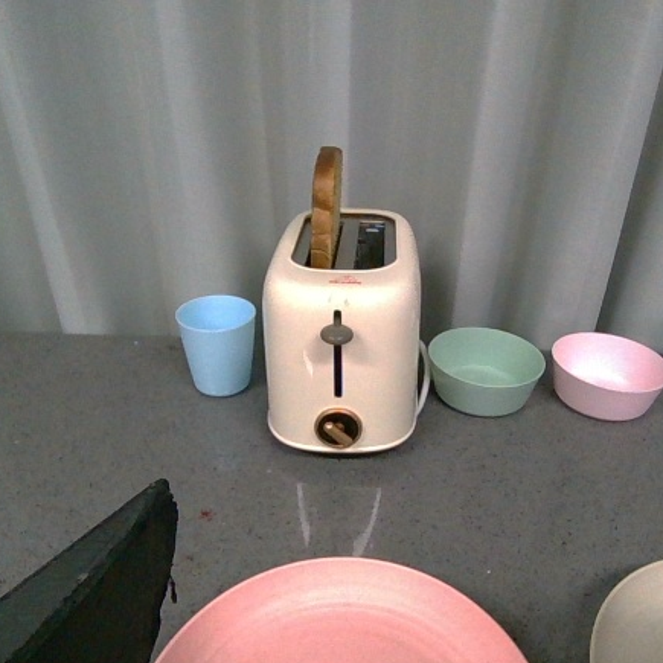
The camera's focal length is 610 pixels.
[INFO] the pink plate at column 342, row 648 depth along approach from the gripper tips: 17 cm
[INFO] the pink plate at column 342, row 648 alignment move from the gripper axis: left: 3 cm and down: 28 cm
